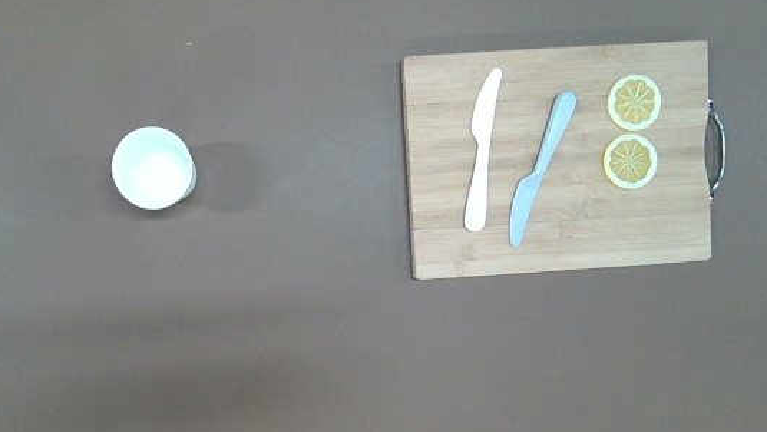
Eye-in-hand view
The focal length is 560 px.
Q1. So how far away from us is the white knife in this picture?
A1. ~58.7 cm

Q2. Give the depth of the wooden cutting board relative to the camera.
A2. ~59.2 cm

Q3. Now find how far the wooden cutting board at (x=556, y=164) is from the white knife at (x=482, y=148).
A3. ~8.3 cm

